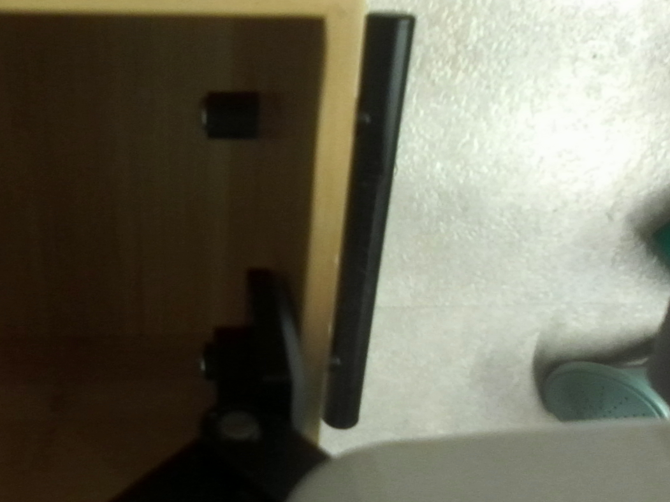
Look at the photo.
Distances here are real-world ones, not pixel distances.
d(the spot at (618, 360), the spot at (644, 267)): 4.9 cm.
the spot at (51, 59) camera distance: 22.3 cm.
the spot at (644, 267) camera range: 32.9 cm.
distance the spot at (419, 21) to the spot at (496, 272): 11.4 cm.
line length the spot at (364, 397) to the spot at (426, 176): 11.0 cm.
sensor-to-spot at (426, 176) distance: 28.6 cm.
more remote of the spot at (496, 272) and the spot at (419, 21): The spot at (496, 272).
